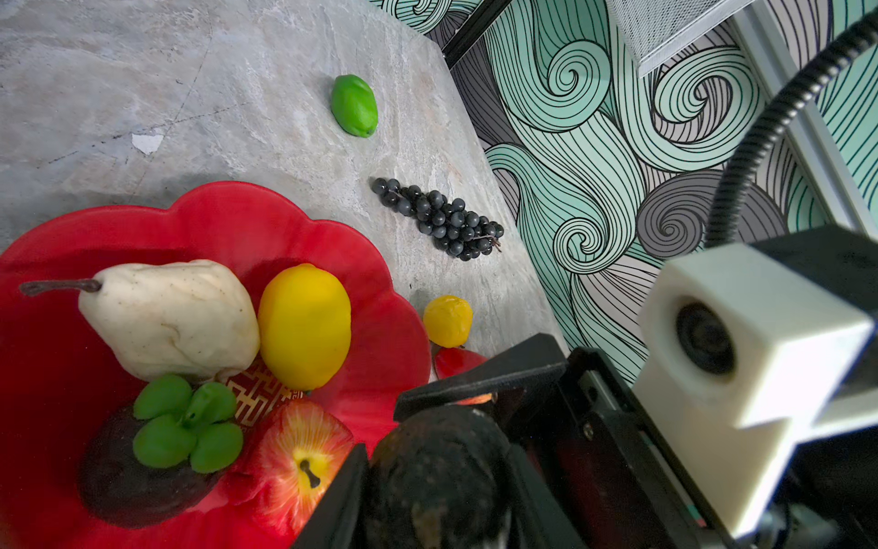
Could you tell me whether the lemon at [303, 317] would fit into a gap 0.13 m wide? Yes or no? -> Yes
Quick one: depth of the fruit bowl at [233, 223], in meters? Digits only. -> 0.212
